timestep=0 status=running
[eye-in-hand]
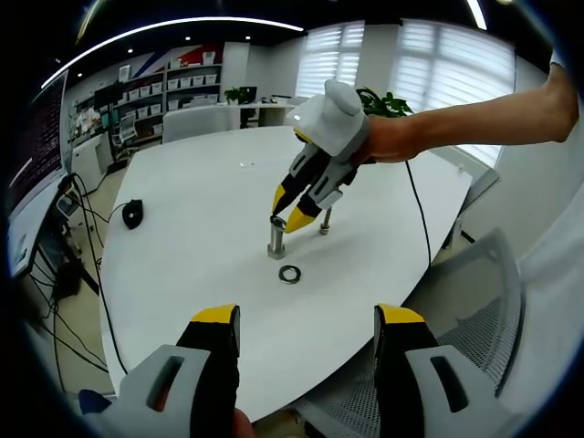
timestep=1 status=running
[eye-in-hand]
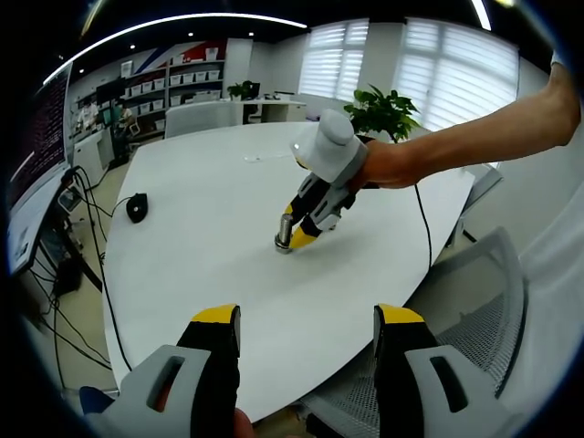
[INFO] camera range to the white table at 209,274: 268 millimeters
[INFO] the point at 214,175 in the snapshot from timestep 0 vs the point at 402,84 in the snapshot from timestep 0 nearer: the point at 214,175 in the snapshot from timestep 0
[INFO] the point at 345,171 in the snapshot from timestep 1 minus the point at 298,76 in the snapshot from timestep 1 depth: -3081 millimeters
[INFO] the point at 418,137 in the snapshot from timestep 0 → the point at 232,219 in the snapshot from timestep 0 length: 363 millimeters
